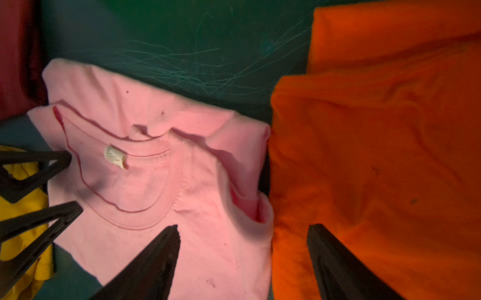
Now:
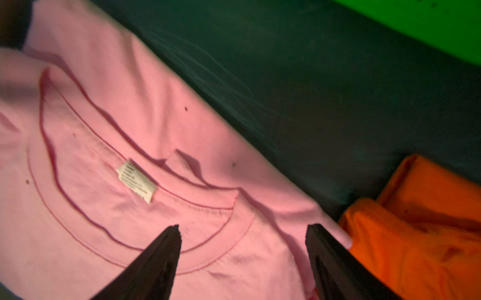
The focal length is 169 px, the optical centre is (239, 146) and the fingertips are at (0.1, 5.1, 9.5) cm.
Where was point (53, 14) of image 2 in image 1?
[51, 75]
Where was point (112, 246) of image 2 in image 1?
[119, 215]
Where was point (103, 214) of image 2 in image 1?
[110, 192]
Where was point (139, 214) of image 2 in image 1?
[123, 181]
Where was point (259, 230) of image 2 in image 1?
[190, 153]
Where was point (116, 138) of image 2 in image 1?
[100, 133]
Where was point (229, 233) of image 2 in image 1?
[174, 168]
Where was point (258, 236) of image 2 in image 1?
[193, 160]
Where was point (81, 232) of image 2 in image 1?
[103, 211]
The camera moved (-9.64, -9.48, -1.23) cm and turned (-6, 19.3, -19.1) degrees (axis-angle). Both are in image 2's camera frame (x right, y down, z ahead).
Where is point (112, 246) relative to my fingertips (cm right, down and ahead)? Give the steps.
In image 1: (119, 215)
Lens distortion: small
Corrected for the turn = (119, 215) rotated by (6, -19.3, 19.1) degrees = (-15, 149)
Disparity in x = -15 - 112 = -127 px
Pixels from centre = -15 - 239 = -254 px
Depth = (focal length * move right - pixels from centre * move ahead) / disparity = (169 * (-9.64) - (-254) * (-1.23)) / (-127) = (-1629.16 - 312.42) / (-127) = -1941.58 / (-127) = 15.3 cm
Right of the camera ~ -11.6 cm
Down from the camera ~ 8.5 cm
From the fingertips = (right, down, depth) - fingertips = (-11.6, 8.5, 15.3) - (0.1, 5.1, 9.5) = (-11.7, 3.4, 5.8) cm
Would closing now pinch that exact spot? no
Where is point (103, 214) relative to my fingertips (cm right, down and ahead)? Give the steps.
In image 1: (110, 192)
Lens distortion: small
Corrected for the turn = (110, 192) rotated by (6, -19.3, 19.1) degrees = (-25, 114)
Disparity in x = -25 - 103 = -128 px
Pixels from centre = -25 - 239 = -264 px
Depth = (focal length * move right - pixels from centre * move ahead) / disparity = (169 * (-9.64) - (-264) * (-1.23)) / (-128) = (-1629.16 - 324.72) / (-128) = -1953.88 / (-128) = 15.3 cm
Right of the camera ~ -12.3 cm
Down from the camera ~ 5.8 cm
From the fingertips = (right, down, depth) - fingertips = (-12.3, 5.8, 15.3) - (0.1, 5.1, 9.5) = (-12.4, 0.7, 5.8) cm
Would closing now pinch that exact spot? no
